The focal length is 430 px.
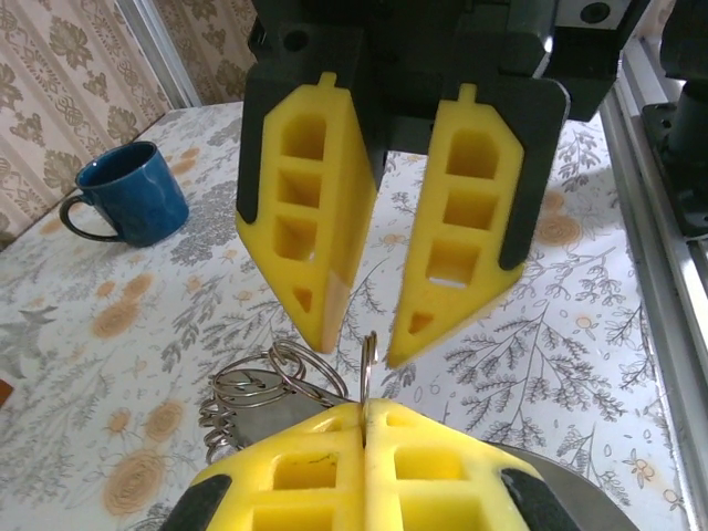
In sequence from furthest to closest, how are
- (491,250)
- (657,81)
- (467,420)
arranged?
(657,81)
(467,420)
(491,250)

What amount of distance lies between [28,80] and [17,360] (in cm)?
42.3

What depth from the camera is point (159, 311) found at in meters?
0.394

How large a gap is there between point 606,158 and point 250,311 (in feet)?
1.182

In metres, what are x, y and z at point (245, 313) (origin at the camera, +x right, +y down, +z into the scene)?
(-0.096, 0.040, 0.367)

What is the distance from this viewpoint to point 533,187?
0.298 feet

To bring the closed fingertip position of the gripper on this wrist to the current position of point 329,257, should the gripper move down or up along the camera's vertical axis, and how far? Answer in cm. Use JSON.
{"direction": "up", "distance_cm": 3.6}

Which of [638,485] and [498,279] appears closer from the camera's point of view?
[498,279]

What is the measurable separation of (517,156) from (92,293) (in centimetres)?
46.6

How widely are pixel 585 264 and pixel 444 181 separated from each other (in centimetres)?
27.4

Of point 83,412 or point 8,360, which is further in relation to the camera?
point 8,360

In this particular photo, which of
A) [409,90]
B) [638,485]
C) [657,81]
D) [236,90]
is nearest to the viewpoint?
[409,90]

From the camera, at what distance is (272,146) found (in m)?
0.103

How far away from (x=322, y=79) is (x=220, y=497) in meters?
0.087

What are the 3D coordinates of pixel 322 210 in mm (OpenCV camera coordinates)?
(-8, -13, 102)

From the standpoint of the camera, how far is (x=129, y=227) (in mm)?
455

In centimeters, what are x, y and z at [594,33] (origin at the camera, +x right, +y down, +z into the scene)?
(5.9, -5.8, 10.6)

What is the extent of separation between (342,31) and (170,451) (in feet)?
0.935

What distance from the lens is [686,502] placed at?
0.204 meters

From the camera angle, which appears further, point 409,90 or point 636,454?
point 636,454

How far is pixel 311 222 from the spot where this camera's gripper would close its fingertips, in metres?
0.048

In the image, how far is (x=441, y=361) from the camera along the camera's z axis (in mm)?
290

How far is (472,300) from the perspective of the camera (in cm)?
9.5

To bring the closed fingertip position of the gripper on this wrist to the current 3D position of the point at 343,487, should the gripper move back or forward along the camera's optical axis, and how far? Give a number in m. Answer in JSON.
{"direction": "back", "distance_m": 0.033}

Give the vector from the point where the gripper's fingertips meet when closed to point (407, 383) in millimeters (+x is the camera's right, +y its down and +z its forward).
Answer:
(31, 43, 191)

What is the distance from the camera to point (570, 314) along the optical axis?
294 millimetres

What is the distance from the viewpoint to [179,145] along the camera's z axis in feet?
2.208
